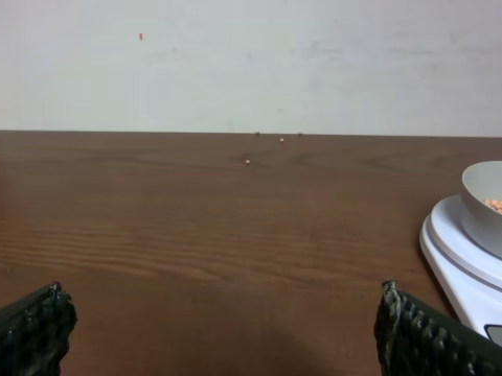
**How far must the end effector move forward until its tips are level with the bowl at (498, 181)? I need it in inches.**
9 inches

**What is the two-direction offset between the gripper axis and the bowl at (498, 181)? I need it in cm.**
right by 27 centimeters, then down by 7 centimeters

